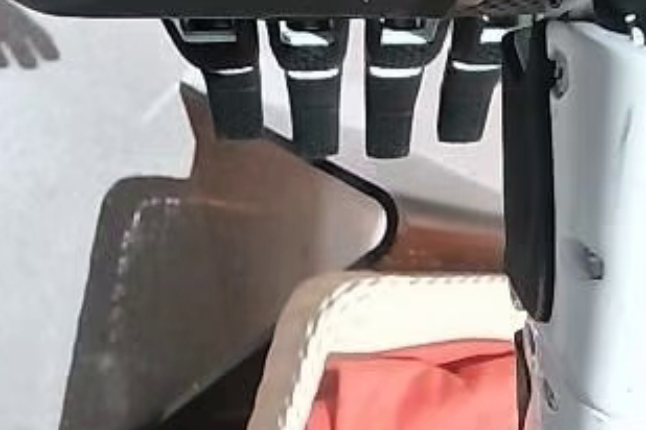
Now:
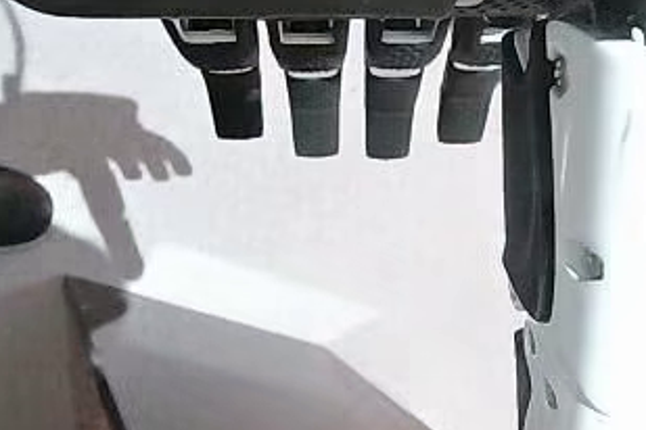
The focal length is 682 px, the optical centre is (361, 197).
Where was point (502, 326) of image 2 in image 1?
hidden
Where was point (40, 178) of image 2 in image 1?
hidden
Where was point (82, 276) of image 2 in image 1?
hidden
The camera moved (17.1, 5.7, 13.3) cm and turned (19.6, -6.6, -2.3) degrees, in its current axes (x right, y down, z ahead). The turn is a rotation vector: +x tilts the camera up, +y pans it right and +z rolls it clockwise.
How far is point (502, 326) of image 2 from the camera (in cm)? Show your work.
In image 1: hidden, so can't triangulate
Depth by eye ≈ 83.2 cm
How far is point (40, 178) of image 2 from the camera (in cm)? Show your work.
In image 1: hidden, so can't triangulate
Depth by eye ≈ 58.0 cm
